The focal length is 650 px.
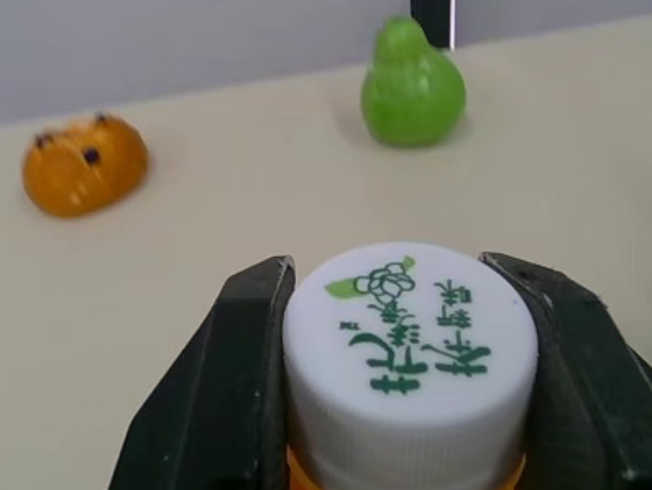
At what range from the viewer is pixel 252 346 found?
72 millimetres

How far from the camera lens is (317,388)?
7.1cm

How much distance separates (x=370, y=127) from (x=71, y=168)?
0.663 feet

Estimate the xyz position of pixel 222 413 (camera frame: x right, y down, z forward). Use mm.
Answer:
(-10, 16, 63)

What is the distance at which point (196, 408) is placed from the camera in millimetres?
65

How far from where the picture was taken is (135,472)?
0.06 meters

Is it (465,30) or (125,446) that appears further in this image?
(465,30)

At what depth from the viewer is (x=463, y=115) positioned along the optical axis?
472 millimetres

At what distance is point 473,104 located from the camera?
484mm

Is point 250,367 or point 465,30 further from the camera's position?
point 465,30

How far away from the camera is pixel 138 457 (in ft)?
0.20

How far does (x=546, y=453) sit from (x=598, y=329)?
0.049ft

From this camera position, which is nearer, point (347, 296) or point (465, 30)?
point (347, 296)

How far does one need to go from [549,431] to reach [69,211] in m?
0.40

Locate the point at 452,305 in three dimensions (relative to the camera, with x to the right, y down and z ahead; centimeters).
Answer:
(1.5, 0.7, 7.9)

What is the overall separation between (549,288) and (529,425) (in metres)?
0.02

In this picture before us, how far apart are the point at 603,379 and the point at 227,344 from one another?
0.04 meters

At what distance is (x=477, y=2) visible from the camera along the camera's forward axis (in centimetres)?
69.2

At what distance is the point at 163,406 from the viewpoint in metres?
0.07

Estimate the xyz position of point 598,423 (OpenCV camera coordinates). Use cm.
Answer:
(2.6, 1.7, 6.2)
